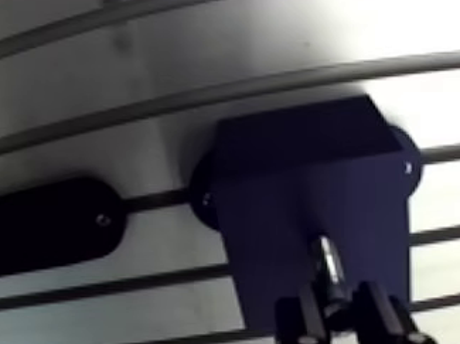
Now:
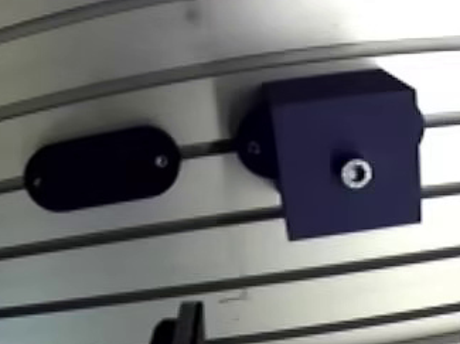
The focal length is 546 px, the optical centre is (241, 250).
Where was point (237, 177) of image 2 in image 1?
[194, 231]
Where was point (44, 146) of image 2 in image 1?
out of view
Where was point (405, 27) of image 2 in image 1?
[397, 43]
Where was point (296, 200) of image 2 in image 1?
[252, 286]
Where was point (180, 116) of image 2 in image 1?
[123, 164]
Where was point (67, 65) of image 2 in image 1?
out of view
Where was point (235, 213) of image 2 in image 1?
[199, 266]
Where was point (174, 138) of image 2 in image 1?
[118, 189]
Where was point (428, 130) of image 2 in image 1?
[428, 168]
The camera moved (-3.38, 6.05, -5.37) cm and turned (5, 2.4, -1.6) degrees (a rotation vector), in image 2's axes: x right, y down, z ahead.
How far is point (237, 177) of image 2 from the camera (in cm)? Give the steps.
Match in image 1: (194, 231)
Lens distortion: small
Without the rotation = (194, 231) rotated by (-5, -2.4, 1.6) degrees = (171, 277)
Parallax in y = 277 - 177 = 100 px
Pixels from centre = 277 - 250 = 27 px
Depth = (focal length * move down - pixels from centre * move ahead) / parallax = (546 * 6.05 - 27 * (-5.37)) / 100 = (3303.3 - (-144.99)) / 100 = 3448.29 / 100 = 34.5 cm
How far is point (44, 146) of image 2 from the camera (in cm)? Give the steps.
Match in image 1: out of view, so can't triangulate
Depth by eye: about 32.9 cm
